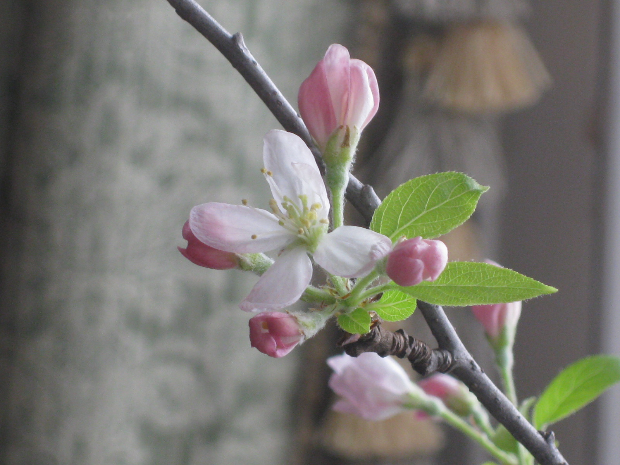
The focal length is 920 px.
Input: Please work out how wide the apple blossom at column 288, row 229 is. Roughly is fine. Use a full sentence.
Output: The estimated width of the apple blossom at column 288, row 229 is 3 centimeters.
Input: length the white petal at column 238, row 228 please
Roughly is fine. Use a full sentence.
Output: The span of the white petal at column 238, row 228 along its longest direction is 2 centimeters.
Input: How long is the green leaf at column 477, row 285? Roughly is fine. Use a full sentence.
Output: Along its longest axis, the green leaf at column 477, row 285 measures 3 centimeters.
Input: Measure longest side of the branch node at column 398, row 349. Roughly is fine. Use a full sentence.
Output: Tip to tip, the branch node at column 398, row 349 measures about 2 centimeters.
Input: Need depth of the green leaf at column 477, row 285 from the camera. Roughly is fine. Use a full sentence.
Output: In this image, the depth of the green leaf at column 477, row 285 is roughly 16 centimeters.
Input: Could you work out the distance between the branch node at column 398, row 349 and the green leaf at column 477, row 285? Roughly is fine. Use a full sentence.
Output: The green leaf at column 477, row 285 lies at a distance from the branch node at column 398, row 349 of about 2 centimeters.
